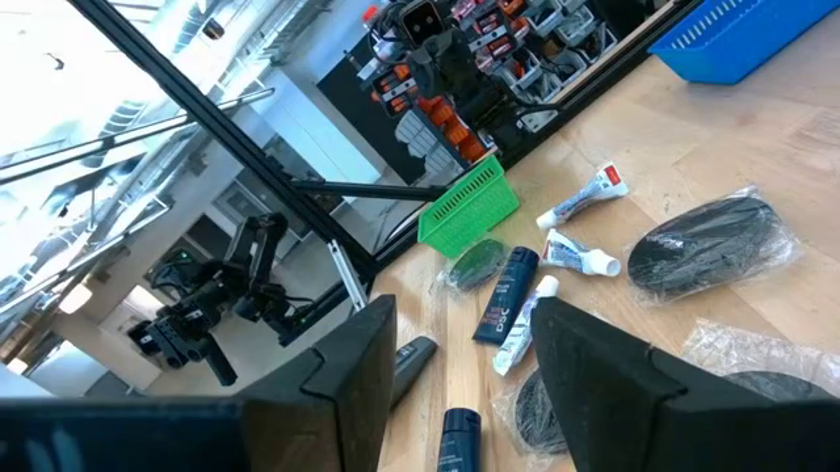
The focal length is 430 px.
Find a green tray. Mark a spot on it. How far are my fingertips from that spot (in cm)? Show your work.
Where the fingertips would meet: at (464, 313), depth ≈ 10.9 cm
Green tray: at (479, 202), depth ≈ 57.6 cm
Forward = object depth - fingertip depth = 57.6 - 10.9 = 46.7 cm
Right of the fingertips ≈ 6.5 cm
Down from the fingertips ≈ -7.0 cm
Total distance = √(forward² + right² + down²) = √(46.7² + 6.5² + (-7.0)²) = 47.7 cm
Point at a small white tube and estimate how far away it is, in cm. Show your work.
Pixel: (605, 188)
Opposite edges: (537, 218), (620, 176)
Size in the image = √((620 - 537)² + (218 - 176)²) = 93 px
Physical size ≈ 9.6 cm
Distance from the camera = focal length · physical size / size in the image = 430 · 9.6 / 93 = 44.4 cm
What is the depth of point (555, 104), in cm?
69.6
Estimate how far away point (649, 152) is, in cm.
44.8
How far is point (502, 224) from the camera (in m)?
0.584
